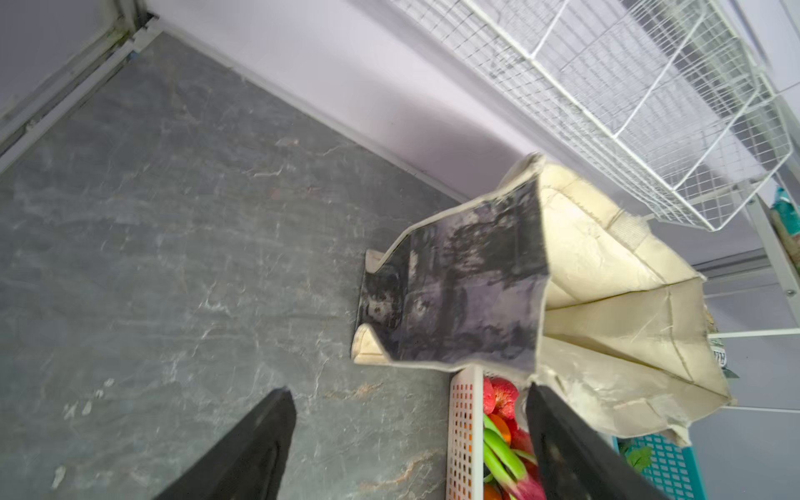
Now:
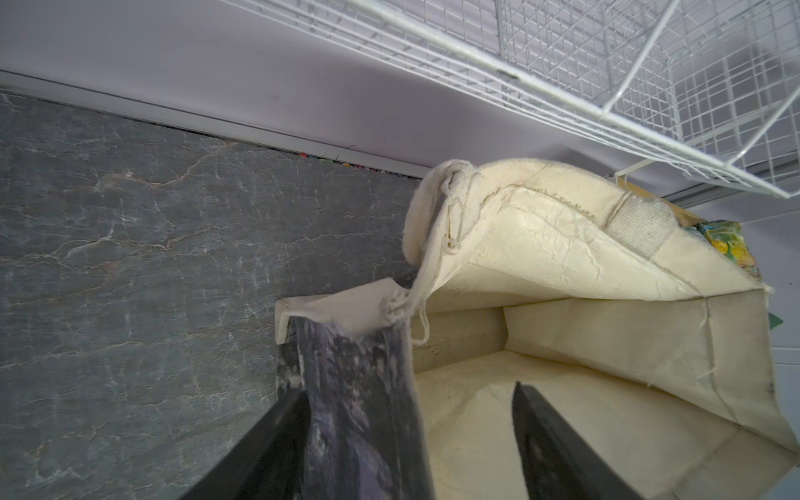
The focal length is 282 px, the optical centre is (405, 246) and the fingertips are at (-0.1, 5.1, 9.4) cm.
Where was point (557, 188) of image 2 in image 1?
[581, 198]
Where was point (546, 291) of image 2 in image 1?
[559, 293]
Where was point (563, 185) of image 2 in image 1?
[584, 196]
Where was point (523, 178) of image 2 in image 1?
[563, 185]
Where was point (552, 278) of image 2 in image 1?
[569, 266]
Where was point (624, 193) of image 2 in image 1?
[620, 209]
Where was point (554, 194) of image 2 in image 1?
[578, 202]
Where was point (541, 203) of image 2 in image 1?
[569, 208]
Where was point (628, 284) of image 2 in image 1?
[619, 273]
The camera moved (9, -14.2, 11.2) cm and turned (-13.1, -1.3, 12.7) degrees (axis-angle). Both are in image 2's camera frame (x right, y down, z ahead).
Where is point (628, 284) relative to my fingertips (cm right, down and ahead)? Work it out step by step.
In image 1: (619, 273)
Lens distortion: small
With the camera's turn undone = (619, 273) rotated by (13.1, 1.3, -12.7) degrees = (628, 158)
Disparity in y = 158 - 284 = -126 px
Pixels from centre = 158 - 246 = -88 px
Depth = (focal length × move down - pixels from centre × move ahead) / disparity = (282 × (-14.2) - (-88) × 11.2) / (-126) = (-4004.4 - (-985.6)) / (-126) = -3018.8 / (-126) = 24.0 cm
Right of the camera ≈ 19.1 cm
Down from the camera ≈ 3.0 cm
Offset = (right, down, depth) - fingertips = (19.1, 3.0, 24.0) - (-0.1, 5.1, 9.4) = (19.2, -2.1, 14.6) cm
Is that point where the fingertips would close? no
